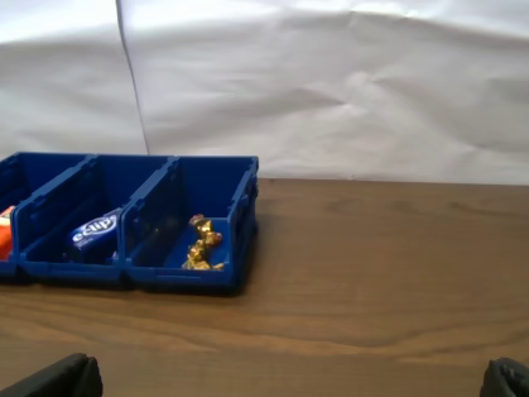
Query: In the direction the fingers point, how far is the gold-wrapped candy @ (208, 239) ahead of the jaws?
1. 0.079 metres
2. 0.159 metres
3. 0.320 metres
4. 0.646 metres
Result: 3. 0.320 metres
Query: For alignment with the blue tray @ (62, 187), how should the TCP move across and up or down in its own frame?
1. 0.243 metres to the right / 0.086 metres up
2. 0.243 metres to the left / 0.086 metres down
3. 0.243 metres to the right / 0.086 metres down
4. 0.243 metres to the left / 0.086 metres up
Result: 2. 0.243 metres to the left / 0.086 metres down
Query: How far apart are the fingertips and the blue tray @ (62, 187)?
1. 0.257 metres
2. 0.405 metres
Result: 2. 0.405 metres
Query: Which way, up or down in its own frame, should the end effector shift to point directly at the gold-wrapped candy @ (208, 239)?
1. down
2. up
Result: 1. down
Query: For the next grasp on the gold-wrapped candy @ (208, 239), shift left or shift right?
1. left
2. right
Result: 1. left
